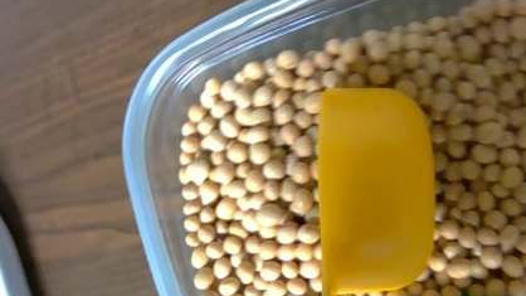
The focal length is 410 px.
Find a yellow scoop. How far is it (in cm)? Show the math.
Position in the image: (376, 159)
Edges: (375, 89), (379, 290)
Apparent size = √((379 − 375)² + (290 − 89)²) = 201 px
Actual size ≈ 5.5 cm
Depth = focal length × actual size / apparent size = 410 × 5.5 / 201 = 11.2 cm
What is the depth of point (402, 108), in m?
0.11
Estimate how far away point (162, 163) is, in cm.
14.1
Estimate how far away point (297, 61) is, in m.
0.14
